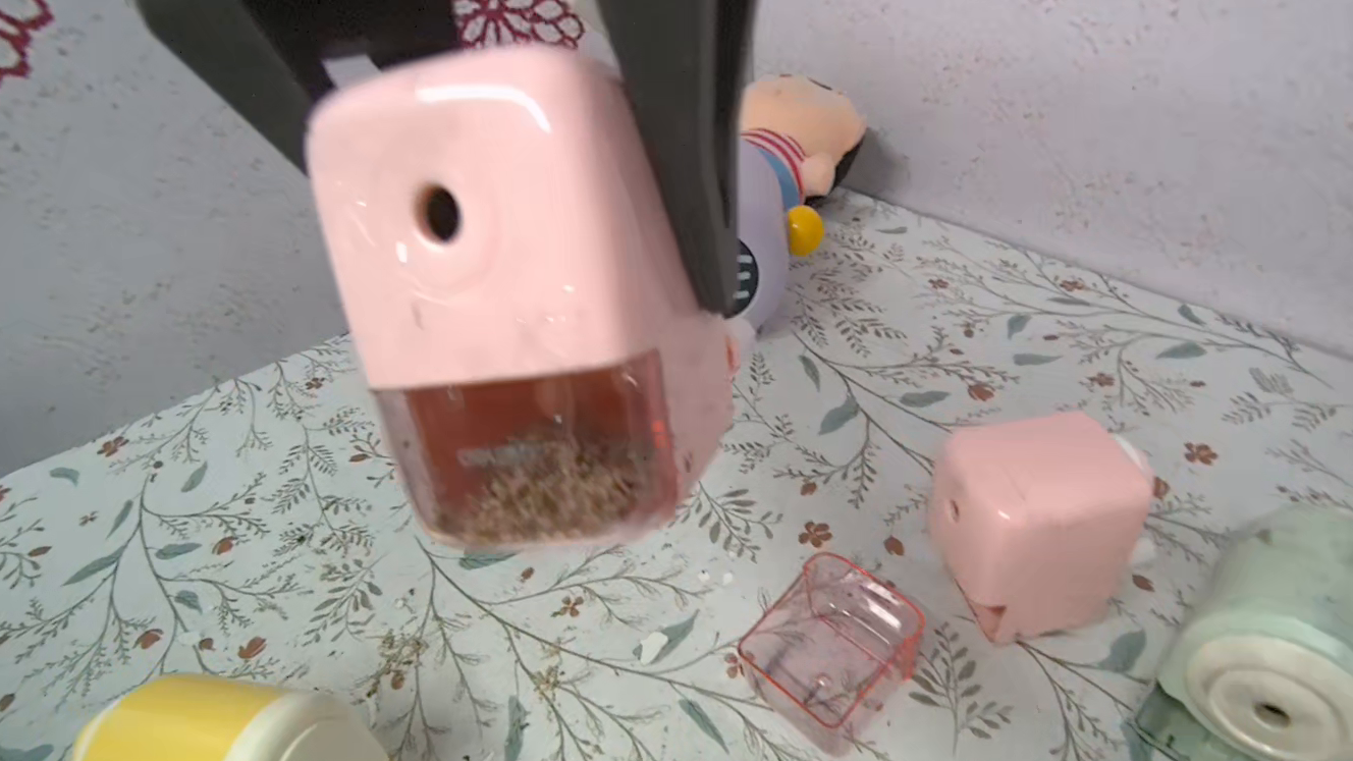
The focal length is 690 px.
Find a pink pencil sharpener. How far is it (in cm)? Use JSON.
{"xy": [1042, 491], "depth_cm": 25.0}
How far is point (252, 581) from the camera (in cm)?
35.2
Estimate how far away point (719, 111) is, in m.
0.126
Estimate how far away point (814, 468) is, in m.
0.386
